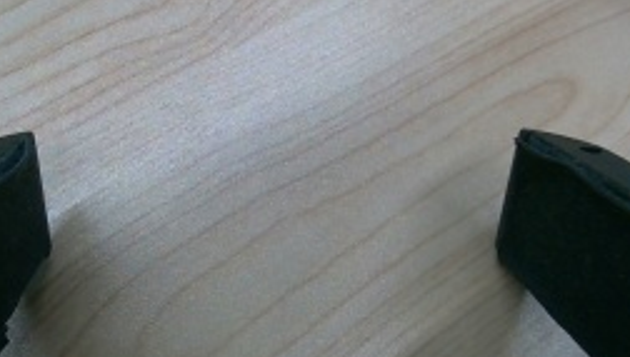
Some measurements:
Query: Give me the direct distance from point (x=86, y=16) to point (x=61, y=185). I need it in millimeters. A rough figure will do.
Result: Measured point to point, point (x=86, y=16) and point (x=61, y=185) are 40 millimeters apart.
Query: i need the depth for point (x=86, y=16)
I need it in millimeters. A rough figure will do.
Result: Point (x=86, y=16) has a depth from the camera of 112 millimeters.
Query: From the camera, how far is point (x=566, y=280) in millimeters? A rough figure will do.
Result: The distance from the camera to point (x=566, y=280) is 84 millimeters.
